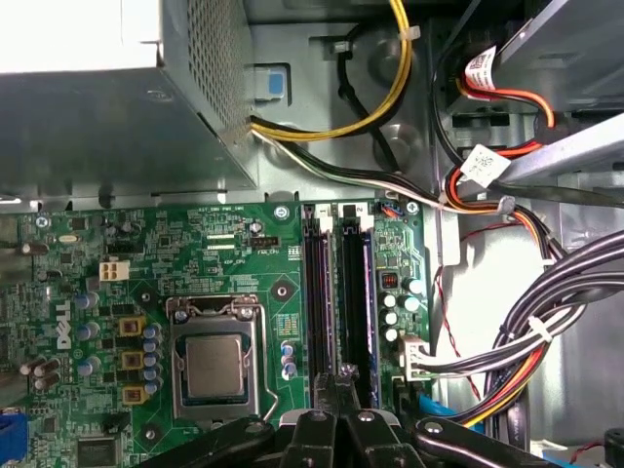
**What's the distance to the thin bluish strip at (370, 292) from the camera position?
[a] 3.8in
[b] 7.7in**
[b] 7.7in

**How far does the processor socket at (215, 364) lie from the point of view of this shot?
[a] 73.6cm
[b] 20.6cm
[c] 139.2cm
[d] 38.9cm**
[b] 20.6cm

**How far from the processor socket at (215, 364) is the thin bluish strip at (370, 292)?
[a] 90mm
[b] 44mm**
[a] 90mm

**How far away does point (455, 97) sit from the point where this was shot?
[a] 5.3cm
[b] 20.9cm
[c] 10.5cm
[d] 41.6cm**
[b] 20.9cm

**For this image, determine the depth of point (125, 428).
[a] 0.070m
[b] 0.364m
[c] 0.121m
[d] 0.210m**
[d] 0.210m

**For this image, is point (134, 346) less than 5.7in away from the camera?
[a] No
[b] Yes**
[a] No

